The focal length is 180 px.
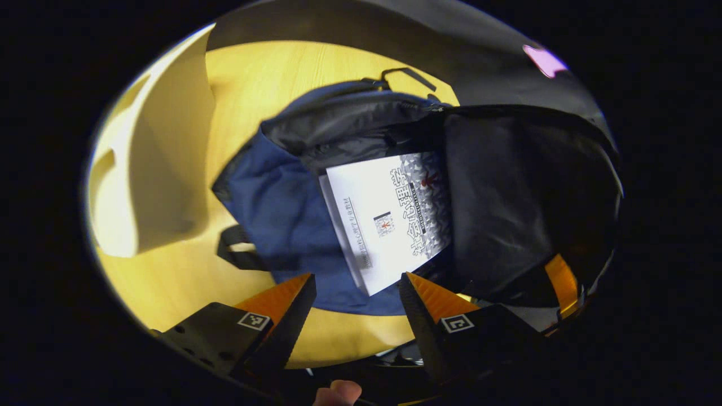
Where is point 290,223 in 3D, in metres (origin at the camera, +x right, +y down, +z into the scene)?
(-0.079, 0.023, 0.187)

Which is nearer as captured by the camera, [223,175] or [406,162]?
[223,175]

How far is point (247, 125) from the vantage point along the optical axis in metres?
0.179

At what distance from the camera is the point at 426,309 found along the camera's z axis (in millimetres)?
83

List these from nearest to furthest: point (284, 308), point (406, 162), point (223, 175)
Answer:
point (284, 308) → point (223, 175) → point (406, 162)

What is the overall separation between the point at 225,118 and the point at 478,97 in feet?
1.758

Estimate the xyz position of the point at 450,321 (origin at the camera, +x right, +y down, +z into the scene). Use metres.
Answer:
(0.044, 0.064, 0.060)

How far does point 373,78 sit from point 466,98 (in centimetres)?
27.2

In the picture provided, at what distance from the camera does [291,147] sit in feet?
0.559

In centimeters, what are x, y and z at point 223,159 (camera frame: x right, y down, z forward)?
(-17.3, -6.5, 16.9)

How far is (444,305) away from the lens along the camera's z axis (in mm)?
83

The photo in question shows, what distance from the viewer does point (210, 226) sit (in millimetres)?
158

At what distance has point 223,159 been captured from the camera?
0.169 metres

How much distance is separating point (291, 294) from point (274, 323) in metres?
0.038

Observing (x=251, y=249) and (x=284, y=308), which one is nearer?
(x=284, y=308)

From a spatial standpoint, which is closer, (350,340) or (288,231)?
(288,231)

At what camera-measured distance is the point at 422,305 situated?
0.089 m

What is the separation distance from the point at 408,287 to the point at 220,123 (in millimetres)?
305

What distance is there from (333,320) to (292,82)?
429 mm

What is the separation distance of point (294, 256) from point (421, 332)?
0.163 m

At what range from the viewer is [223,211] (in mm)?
167

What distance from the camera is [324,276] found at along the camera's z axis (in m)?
0.199

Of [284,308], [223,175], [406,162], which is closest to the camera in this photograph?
[284,308]
